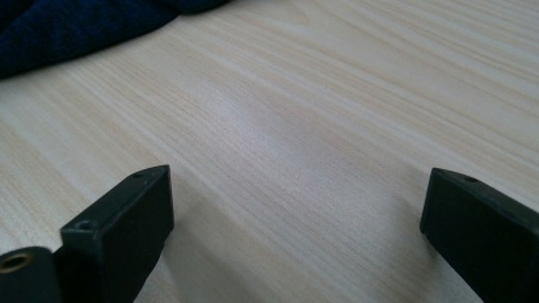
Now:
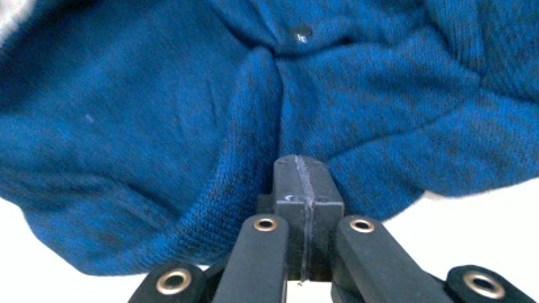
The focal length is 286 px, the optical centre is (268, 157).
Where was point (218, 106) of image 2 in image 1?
out of view
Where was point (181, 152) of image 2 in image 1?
out of view
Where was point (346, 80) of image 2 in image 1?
out of view
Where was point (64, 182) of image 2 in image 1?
out of view
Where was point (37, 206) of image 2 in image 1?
out of view
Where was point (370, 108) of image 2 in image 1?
out of view
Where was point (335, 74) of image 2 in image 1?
out of view
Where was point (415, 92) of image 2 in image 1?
out of view
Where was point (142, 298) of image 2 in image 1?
on the gripper
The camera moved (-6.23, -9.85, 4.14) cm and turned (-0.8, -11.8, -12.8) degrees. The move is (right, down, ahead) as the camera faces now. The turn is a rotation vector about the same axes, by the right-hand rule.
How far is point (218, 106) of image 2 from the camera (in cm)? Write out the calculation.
In image 1: out of view, so can't triangulate
Depth ≈ 13.1 cm
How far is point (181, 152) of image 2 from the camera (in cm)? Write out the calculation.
In image 1: out of view, so can't triangulate
Depth ≈ 11.9 cm
